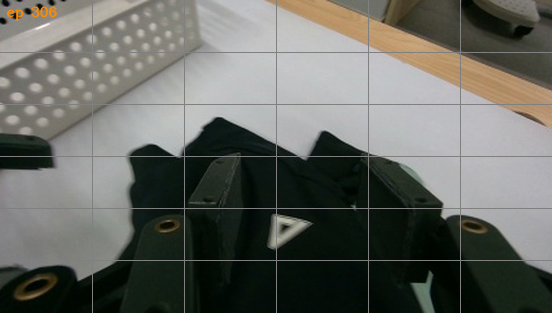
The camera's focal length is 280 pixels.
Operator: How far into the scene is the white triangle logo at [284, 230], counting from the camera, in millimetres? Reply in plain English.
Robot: From the look of it, the white triangle logo at [284, 230] is 205 millimeters from the camera.
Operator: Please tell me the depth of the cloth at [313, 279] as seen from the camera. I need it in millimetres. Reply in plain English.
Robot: In camera coordinates, the cloth at [313, 279] has a depth of 185 millimeters.
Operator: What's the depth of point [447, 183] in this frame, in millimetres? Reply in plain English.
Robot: In camera coordinates, point [447, 183] has a depth of 250 millimeters.
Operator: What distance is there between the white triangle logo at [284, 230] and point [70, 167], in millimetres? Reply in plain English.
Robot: The segment joining the white triangle logo at [284, 230] and point [70, 167] has a length of 204 millimeters.
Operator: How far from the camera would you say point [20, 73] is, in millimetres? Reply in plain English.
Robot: Point [20, 73] is at a depth of 220 millimeters.
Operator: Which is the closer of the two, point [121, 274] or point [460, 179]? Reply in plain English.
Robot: When point [121, 274] and point [460, 179] are compared by distance to the camera, the closer is point [121, 274].
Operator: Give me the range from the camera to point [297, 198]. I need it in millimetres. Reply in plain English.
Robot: The depth of point [297, 198] is 225 millimeters.
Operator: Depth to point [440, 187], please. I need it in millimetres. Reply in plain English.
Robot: Point [440, 187] has a depth from the camera of 248 millimeters.
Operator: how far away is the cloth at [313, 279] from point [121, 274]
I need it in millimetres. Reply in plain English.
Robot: The straight-line distance between point [121, 274] and the cloth at [313, 279] is 146 millimeters.
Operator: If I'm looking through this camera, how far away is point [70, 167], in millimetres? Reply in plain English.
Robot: Relative to the camera, point [70, 167] sits at a depth of 256 millimeters.
